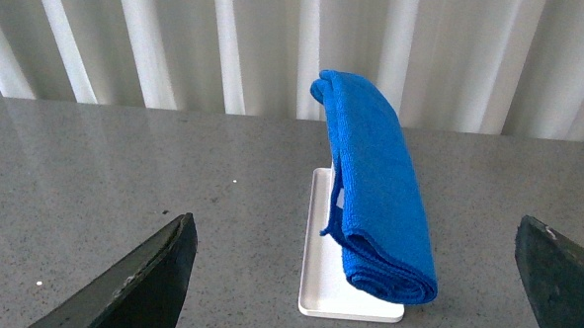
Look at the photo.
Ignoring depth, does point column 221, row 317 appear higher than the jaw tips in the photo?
No.
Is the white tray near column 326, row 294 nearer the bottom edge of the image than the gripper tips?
Yes.
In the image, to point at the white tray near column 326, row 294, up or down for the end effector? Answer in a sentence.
In the gripper's camera frame, the direction toward the white tray is down.
